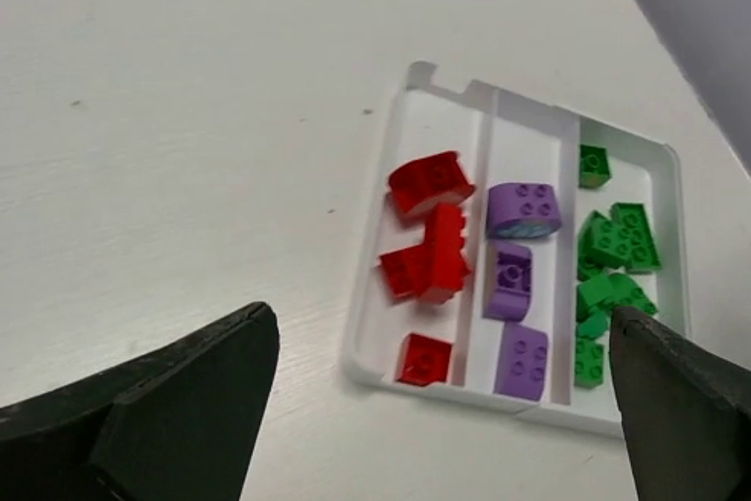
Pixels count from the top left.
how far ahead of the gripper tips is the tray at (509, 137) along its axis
339 millimeters
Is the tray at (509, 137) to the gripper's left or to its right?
Right
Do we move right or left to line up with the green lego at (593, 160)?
Right
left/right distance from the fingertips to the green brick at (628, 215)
153 millimeters to the right
